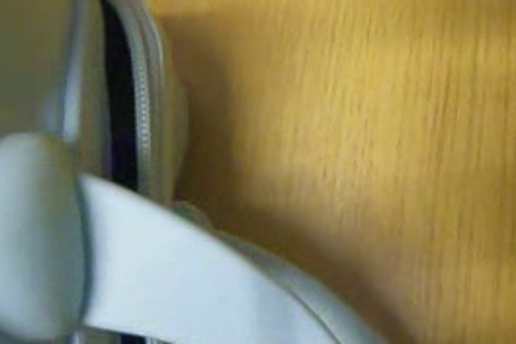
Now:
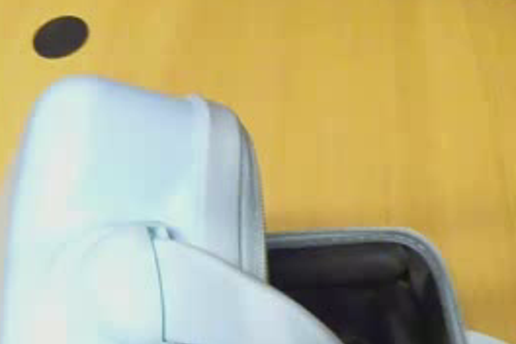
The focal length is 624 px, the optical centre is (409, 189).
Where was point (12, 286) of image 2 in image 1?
moved
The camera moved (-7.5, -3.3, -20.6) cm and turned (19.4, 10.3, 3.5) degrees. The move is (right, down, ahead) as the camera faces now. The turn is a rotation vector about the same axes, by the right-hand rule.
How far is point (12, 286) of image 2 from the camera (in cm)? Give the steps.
In image 1: it moved, so can't triangulate
Estimated depth ~ 11.6 cm
